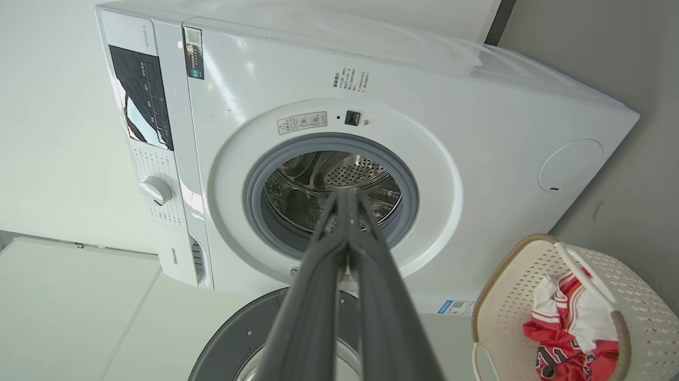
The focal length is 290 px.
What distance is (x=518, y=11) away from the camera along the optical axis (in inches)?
32.13

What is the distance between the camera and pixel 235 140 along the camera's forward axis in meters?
0.47

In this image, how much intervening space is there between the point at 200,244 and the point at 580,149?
0.73 metres

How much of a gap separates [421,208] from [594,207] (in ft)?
1.07

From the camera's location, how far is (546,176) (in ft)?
1.64

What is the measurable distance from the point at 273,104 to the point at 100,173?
1.21 metres

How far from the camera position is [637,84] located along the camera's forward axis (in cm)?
46.8

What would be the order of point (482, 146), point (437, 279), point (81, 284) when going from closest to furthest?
1. point (482, 146)
2. point (437, 279)
3. point (81, 284)

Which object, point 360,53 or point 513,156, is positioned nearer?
point 360,53

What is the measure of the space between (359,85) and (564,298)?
1.694ft

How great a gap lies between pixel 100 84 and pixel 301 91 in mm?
986

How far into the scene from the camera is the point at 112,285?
4.419 ft

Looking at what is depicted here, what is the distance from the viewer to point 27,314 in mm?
1179

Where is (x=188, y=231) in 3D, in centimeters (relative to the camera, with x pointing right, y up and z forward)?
(-30.5, -8.2, 58.6)

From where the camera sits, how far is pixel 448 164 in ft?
1.65

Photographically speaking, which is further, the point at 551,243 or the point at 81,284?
the point at 81,284

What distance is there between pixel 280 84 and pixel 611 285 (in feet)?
1.72

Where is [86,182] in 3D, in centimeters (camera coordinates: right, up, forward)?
(-110.3, 3.3, 124.1)

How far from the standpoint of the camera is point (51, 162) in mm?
1175

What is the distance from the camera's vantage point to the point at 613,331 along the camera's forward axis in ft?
1.33

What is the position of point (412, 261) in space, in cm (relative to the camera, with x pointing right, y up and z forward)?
(16.9, -16.5, 66.7)

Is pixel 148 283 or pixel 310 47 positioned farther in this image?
pixel 148 283

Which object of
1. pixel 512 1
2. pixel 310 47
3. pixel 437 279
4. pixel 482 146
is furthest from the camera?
pixel 512 1
